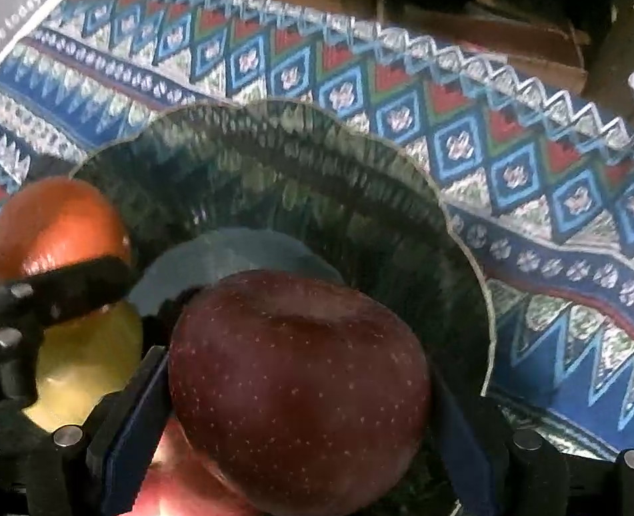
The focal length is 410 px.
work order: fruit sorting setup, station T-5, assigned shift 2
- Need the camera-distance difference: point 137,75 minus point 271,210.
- About 5.1 cm
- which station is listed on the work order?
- the work order lists station T-5.
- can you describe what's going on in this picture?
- a black gripper is reaching over a dark glass bowl with a wavy rim, with its fingers on either side of a dark red apple. other fruit sits nearby in the bowl, and it all rests on a brightly patterned cloth.
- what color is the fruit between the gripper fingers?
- dark red
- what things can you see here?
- there's a bowl with several pieces of fruit, a patterned cloth under it, and black gripper fingers.
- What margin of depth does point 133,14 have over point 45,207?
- About 15.0 cm
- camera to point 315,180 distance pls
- About 20.1 cm
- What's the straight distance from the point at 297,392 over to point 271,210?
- About 14.9 cm
